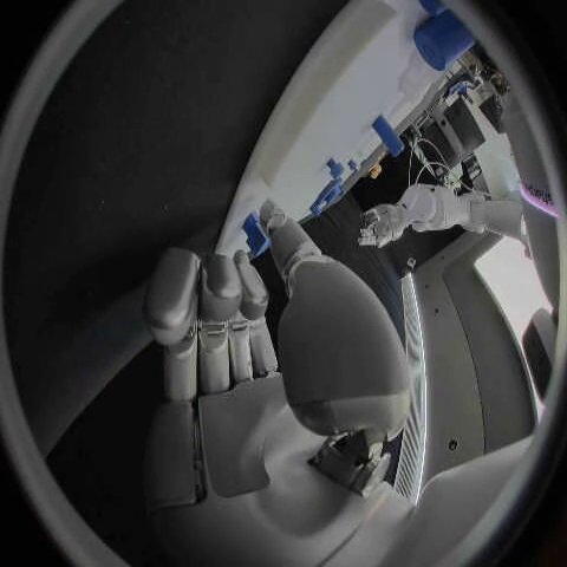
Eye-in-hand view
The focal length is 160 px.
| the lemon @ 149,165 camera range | No lemon in this image. |
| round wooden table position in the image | No round wooden table in this image. |
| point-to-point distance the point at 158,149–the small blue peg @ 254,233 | 0.09 meters. |
